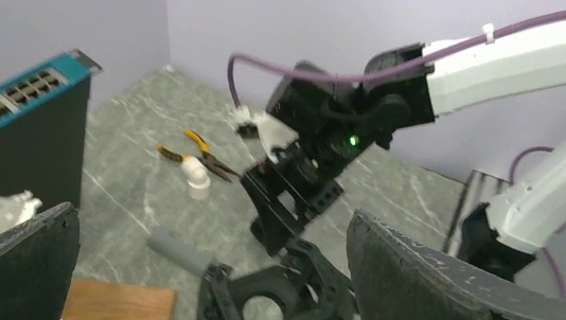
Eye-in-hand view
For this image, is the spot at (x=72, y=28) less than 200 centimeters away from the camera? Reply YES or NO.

YES.

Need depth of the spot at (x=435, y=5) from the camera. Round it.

76 centimeters.

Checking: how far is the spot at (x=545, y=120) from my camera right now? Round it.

79 centimeters.

